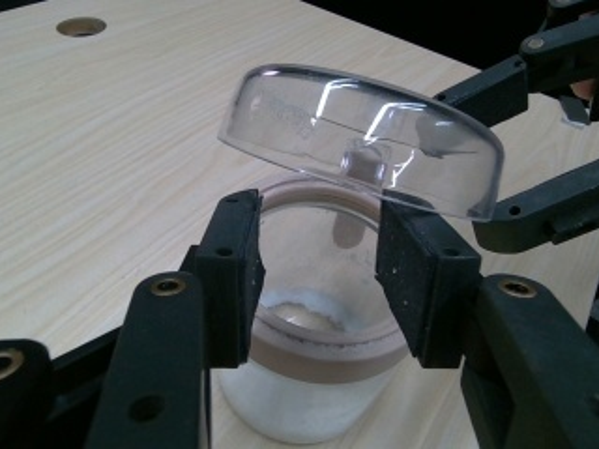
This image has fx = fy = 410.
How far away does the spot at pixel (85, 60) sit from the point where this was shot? It's 379 millimetres away.
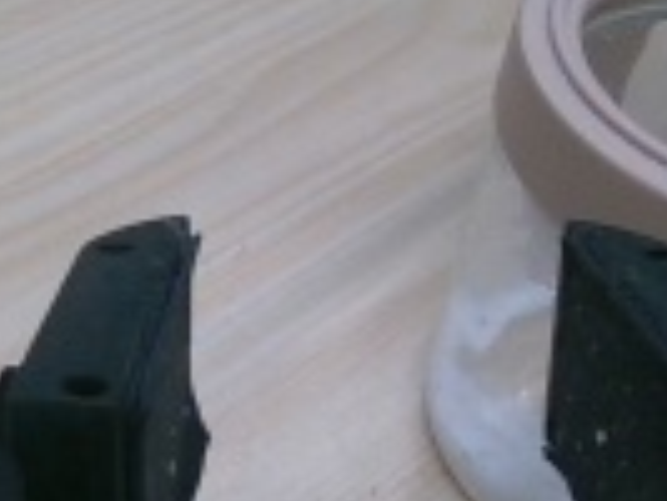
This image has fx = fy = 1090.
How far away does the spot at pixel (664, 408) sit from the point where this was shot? It's 82 millimetres away.
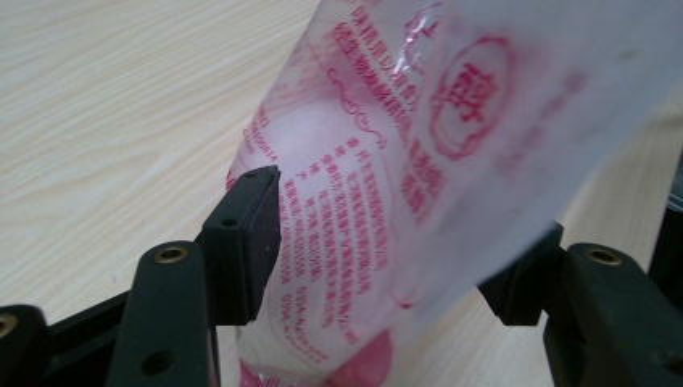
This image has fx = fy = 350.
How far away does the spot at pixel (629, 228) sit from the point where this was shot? It's 191 millimetres away.
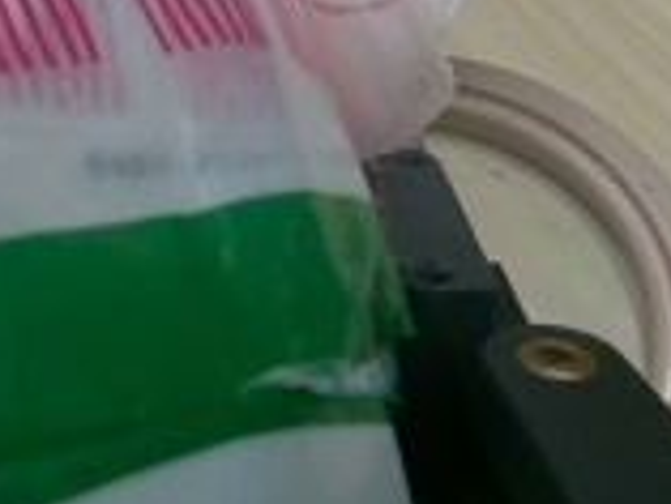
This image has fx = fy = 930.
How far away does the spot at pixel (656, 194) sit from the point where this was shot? It's 109 millimetres away.
